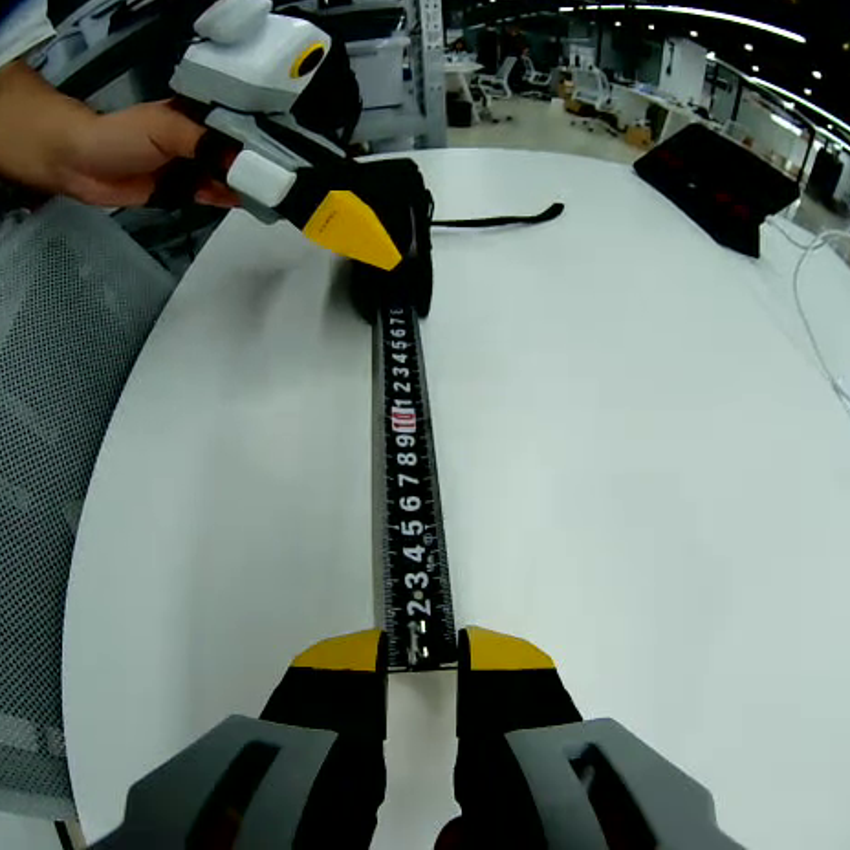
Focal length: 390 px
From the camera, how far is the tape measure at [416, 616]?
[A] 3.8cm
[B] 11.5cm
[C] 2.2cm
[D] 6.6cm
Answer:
[B]
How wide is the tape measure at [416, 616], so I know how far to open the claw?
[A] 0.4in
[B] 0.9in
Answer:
[B]
